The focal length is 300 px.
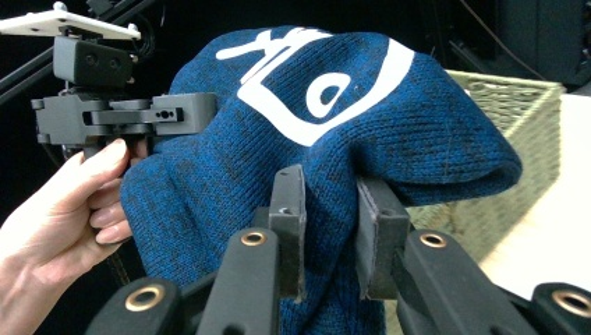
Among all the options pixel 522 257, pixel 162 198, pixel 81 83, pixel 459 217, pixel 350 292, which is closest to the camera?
pixel 350 292

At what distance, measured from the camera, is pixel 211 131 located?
0.364ft

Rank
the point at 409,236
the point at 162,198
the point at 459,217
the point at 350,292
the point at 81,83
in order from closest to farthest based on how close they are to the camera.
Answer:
the point at 409,236
the point at 350,292
the point at 162,198
the point at 81,83
the point at 459,217

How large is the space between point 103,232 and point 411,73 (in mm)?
227

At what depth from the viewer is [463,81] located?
33.6 cm

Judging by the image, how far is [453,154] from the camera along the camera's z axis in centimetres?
8.4

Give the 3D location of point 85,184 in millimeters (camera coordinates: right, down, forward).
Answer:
(-133, 11, 192)

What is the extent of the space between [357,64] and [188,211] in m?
0.082

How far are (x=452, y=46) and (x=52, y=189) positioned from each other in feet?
5.046

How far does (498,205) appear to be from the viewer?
0.278 metres

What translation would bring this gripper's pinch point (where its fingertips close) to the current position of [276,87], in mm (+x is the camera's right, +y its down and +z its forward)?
(-16, -37, 1)

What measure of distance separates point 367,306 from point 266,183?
1.95 inches

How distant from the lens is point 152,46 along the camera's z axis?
81.4 centimetres

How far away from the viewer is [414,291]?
63 millimetres

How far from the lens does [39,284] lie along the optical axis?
21.6 centimetres

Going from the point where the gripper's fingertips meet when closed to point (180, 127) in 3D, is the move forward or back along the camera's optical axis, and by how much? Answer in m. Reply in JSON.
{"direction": "forward", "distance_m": 0.070}

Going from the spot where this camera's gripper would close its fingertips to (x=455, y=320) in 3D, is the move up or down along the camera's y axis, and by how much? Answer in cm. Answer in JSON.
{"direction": "down", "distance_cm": 1.7}

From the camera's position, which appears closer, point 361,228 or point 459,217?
point 361,228

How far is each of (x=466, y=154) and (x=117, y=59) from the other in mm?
253

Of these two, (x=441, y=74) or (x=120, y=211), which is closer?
(x=441, y=74)

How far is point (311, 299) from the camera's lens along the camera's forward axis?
89mm

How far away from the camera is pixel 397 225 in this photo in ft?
0.237

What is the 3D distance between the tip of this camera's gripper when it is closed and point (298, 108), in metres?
0.029

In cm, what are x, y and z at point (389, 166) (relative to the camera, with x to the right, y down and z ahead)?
(2.8, 0.0, 8.8)

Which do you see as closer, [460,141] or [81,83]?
[460,141]

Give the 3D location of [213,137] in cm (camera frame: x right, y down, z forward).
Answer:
(-2.9, -1.1, 10.8)

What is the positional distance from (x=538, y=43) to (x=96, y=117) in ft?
4.776
